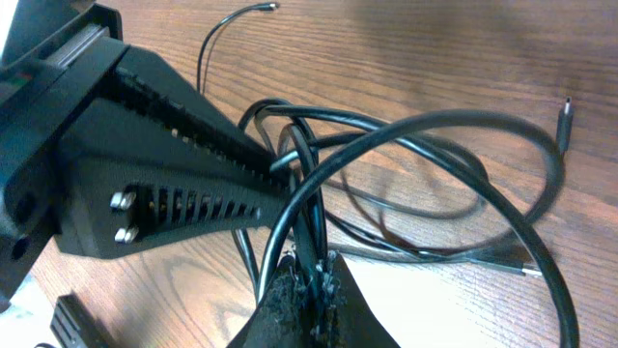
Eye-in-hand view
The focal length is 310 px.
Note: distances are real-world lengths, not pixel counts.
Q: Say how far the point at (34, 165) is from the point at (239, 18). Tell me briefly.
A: Roughly 39.0 cm.
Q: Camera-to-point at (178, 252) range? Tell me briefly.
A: About 41.8 cm.
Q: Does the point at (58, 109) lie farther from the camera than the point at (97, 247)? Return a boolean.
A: false
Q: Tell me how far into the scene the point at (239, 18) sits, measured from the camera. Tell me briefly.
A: 40.8 cm or so.
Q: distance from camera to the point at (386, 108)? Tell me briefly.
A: Around 28.6 cm.
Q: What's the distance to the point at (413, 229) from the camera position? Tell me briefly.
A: Close to 26.0 cm.
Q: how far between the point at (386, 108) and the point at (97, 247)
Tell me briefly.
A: Close to 24.5 cm.
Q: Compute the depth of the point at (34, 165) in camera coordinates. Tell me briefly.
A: 7.4 cm.
